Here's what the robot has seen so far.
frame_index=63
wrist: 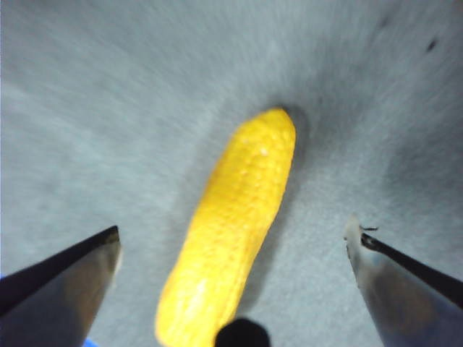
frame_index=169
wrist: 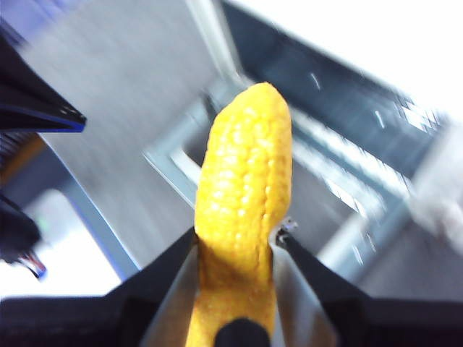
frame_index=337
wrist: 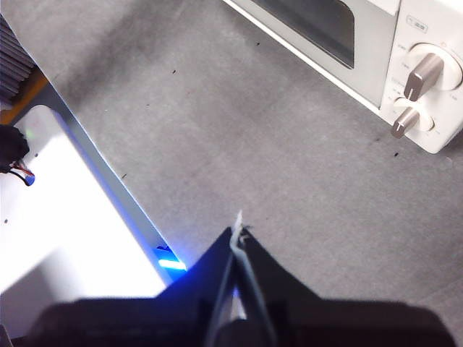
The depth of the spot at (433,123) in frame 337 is 259 mm.
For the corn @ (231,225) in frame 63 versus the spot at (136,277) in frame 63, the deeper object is the spot at (136,277) in frame 63.
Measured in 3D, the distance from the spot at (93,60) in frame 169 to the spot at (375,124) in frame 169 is 511 mm.
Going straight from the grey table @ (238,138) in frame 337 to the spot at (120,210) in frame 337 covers 183 mm.
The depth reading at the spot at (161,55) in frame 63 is 186 mm.
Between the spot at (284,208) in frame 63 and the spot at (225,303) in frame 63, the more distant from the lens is the spot at (284,208) in frame 63.
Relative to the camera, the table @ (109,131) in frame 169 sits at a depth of 533 mm.
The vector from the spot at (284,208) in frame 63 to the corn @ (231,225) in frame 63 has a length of 40 mm.
